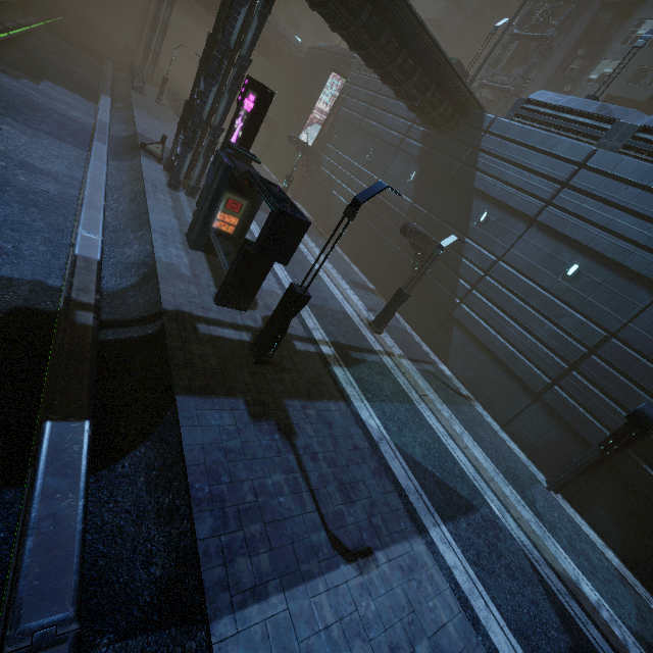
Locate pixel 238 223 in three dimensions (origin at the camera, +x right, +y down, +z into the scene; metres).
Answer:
(-3.40, -3.96, 12.59)

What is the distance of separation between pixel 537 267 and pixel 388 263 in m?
9.27

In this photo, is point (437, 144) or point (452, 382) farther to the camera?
point (437, 144)

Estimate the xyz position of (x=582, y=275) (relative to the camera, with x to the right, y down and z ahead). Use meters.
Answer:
(11.16, -2.21, 14.26)

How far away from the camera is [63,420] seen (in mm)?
5633

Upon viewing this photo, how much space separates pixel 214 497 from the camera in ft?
18.6

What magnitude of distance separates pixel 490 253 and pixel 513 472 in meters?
11.0

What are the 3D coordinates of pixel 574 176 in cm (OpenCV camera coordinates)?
(1138, -690, 1496)

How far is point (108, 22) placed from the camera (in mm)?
73312

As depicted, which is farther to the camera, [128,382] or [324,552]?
[128,382]

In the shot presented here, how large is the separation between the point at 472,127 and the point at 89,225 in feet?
67.4

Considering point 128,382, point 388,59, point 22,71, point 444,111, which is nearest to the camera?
point 128,382

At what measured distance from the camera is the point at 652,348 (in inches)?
482

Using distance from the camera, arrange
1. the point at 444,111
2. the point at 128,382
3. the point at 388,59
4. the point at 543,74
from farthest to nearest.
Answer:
1. the point at 543,74
2. the point at 444,111
3. the point at 388,59
4. the point at 128,382

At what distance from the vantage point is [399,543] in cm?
706

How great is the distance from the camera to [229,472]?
6.16 m

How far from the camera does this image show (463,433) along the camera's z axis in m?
12.9

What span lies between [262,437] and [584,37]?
42912mm

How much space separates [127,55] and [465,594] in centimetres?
7258

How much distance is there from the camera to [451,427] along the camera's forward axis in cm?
1270

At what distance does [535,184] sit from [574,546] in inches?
609

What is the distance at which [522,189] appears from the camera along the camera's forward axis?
54.4ft

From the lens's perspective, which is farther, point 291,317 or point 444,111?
point 444,111
